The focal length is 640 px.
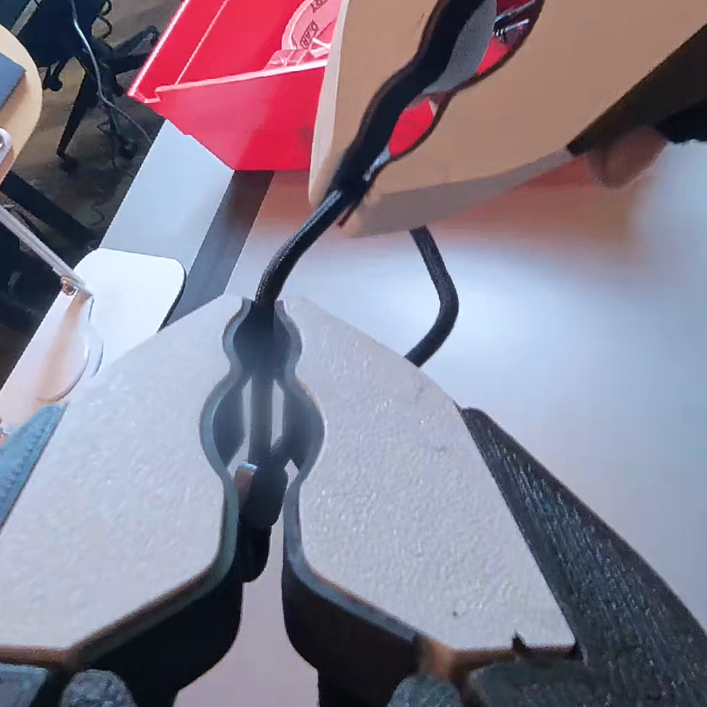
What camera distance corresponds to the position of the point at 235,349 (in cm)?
11.7

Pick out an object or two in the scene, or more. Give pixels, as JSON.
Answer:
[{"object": "black braided cable", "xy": [295, 250]}]

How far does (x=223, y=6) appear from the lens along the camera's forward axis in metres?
0.49

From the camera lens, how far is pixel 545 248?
34.1 centimetres

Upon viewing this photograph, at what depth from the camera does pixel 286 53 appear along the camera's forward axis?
0.50 metres

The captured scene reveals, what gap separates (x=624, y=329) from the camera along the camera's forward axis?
11.92 inches

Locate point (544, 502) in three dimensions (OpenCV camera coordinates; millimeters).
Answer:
(23, 18, 85)

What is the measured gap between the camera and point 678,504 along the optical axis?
0.26m

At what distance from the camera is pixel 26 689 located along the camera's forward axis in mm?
56

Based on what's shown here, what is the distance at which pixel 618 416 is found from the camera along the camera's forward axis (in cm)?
28.6

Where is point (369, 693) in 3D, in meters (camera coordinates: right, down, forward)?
(0.001, 0.038, 0.073)
